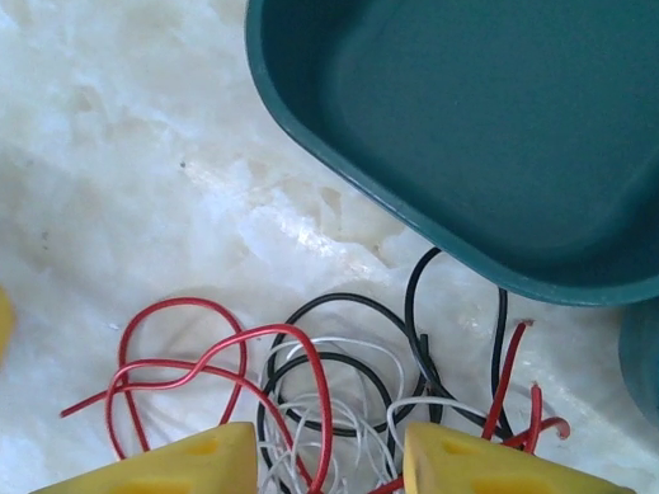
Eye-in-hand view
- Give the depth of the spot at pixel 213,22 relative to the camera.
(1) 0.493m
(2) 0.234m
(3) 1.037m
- 2
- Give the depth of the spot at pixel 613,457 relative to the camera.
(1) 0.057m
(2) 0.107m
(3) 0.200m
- 3
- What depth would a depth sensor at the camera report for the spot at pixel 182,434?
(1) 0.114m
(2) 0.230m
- 2
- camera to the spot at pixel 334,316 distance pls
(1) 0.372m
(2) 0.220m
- 2
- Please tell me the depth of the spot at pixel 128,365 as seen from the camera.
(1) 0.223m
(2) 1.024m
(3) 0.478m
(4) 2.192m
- 1
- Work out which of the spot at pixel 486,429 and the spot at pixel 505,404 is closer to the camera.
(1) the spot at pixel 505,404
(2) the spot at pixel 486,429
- 2
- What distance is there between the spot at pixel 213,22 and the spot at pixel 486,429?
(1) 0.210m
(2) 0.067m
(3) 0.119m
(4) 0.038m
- 1
